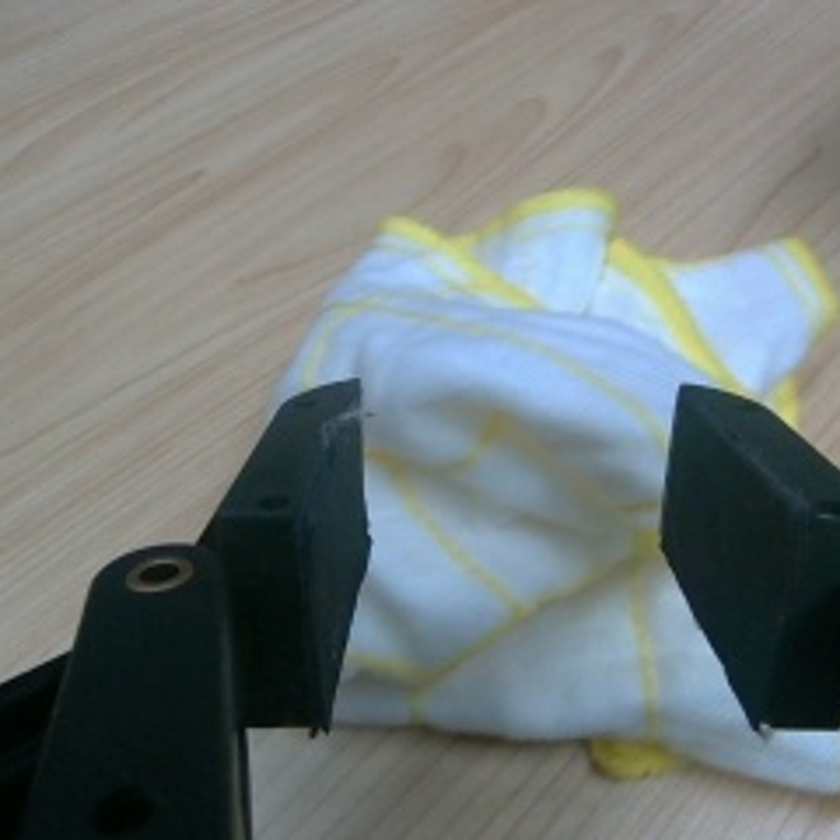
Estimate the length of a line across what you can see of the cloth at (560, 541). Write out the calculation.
Physical span ~ 13.3 cm
Edges: (552, 194), (565, 737)
Span in the image = sqrt((565 - 552)**2 + (737 - 194)**2) = 543 px
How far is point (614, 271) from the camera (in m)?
0.193
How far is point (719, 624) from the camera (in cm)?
8.9
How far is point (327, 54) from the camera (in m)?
0.320
